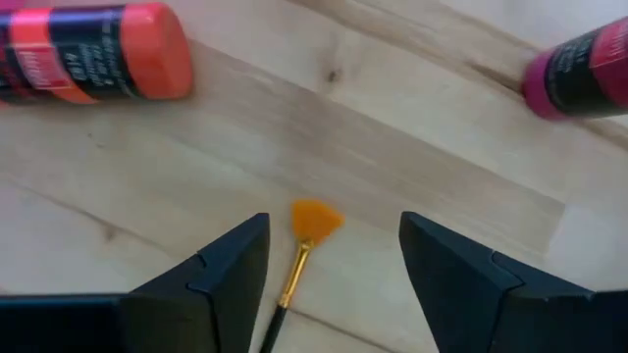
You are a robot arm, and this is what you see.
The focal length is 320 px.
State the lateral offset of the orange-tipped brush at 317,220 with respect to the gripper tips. Left: 0.8 centimeters
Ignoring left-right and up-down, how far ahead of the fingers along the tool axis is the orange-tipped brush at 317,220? ~2.9 centimeters
